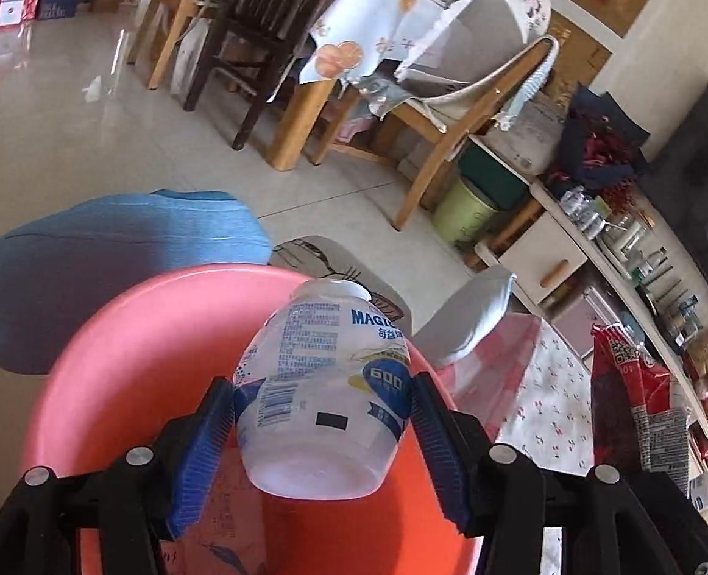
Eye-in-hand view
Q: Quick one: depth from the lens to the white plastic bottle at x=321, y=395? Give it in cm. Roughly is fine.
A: Approx. 11 centimeters.
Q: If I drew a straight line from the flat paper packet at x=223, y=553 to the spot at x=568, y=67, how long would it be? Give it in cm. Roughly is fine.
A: Approx. 182 centimeters.
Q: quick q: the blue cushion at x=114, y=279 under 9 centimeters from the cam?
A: No.
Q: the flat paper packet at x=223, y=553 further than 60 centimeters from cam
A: No.
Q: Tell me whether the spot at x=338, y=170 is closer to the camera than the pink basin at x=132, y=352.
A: No.
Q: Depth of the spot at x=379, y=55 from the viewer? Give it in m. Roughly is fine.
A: Approx. 0.98 meters.
